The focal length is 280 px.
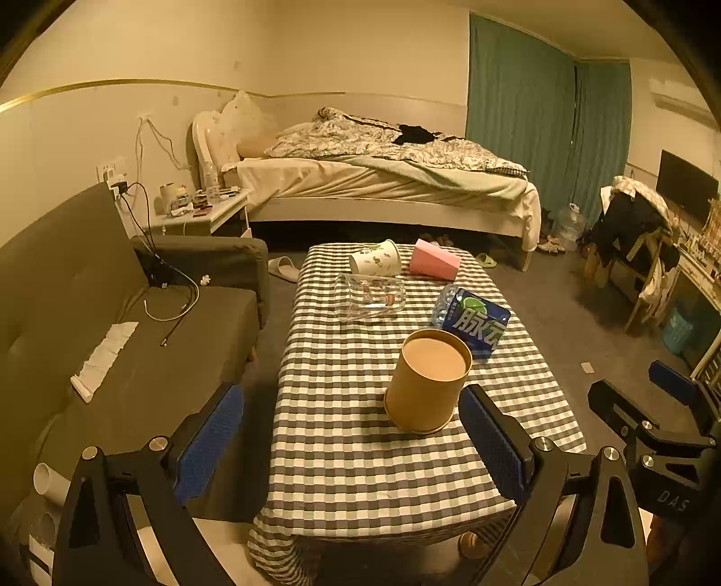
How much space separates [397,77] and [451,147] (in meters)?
1.25

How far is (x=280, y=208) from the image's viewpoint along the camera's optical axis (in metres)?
1.48

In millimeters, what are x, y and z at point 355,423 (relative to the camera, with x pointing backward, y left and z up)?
(-292, -6, -128)

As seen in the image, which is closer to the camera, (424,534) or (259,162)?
(424,534)

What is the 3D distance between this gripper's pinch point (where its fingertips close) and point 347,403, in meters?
0.20

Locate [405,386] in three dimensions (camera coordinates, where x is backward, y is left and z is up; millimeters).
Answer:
(-261, -55, -76)

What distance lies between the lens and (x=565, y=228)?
6.733 ft

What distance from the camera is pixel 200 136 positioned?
1.15 metres

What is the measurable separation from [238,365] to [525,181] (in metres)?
1.76

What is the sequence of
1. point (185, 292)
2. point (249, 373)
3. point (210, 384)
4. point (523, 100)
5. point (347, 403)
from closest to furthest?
point (347, 403) < point (210, 384) < point (185, 292) < point (249, 373) < point (523, 100)

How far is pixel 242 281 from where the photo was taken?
2.884ft

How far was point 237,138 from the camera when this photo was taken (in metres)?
1.53

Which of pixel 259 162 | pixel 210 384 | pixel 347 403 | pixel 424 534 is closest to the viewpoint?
pixel 424 534

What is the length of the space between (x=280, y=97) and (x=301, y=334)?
295.0cm

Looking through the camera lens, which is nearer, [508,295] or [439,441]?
[439,441]

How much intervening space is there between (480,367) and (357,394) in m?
0.18

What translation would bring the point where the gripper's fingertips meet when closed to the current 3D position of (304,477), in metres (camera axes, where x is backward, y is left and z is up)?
(-0.108, 0.045, -0.134)

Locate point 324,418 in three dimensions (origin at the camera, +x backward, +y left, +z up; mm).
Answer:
(-298, 29, -124)

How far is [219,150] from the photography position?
1335mm

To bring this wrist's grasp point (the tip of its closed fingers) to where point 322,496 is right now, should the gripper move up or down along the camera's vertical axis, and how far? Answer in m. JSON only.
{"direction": "down", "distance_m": 0.147}

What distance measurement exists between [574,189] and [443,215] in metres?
2.79

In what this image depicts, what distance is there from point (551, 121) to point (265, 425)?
13.228ft

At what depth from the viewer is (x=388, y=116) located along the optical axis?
7.735 feet

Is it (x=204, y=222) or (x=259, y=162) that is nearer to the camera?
(x=204, y=222)

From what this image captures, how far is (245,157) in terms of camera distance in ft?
5.06

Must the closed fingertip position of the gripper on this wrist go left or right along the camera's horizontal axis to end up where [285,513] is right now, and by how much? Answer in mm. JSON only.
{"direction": "left", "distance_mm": 61}

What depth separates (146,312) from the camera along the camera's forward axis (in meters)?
0.74
